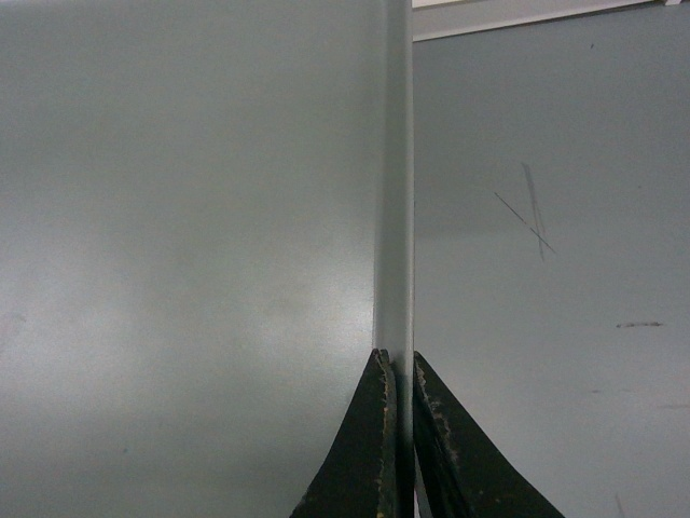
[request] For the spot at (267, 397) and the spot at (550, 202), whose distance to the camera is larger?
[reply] spot at (550, 202)
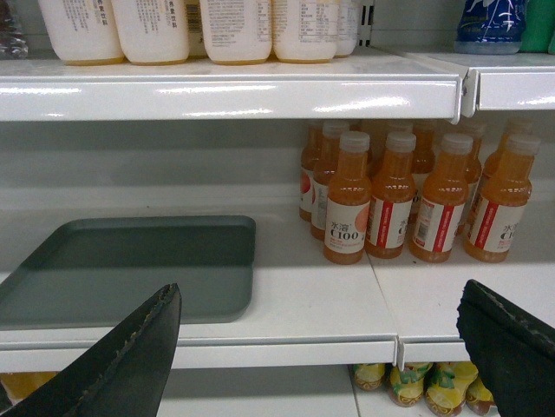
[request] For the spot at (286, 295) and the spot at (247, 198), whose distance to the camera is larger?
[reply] spot at (247, 198)
